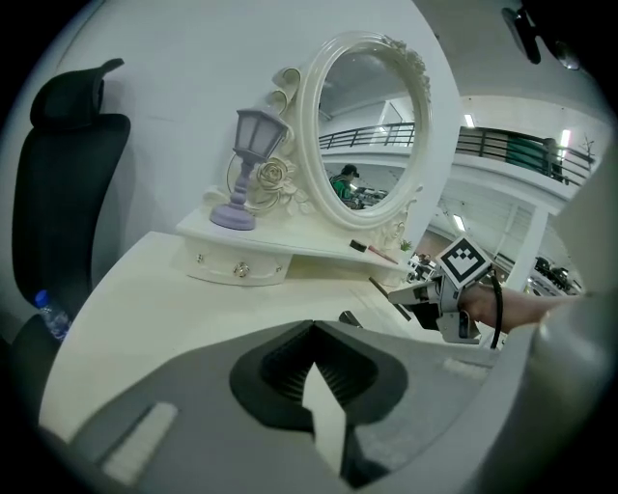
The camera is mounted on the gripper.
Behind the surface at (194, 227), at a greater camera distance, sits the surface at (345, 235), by twenty-eight centimetres.
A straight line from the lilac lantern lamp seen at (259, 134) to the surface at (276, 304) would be twenty-five centimetres long.
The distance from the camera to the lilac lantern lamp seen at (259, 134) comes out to sixteen centimetres.
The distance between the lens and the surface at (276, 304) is twenty-three centimetres.
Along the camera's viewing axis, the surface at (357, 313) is twenty-eight centimetres out.
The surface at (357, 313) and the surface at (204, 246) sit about thirty centimetres from each other.
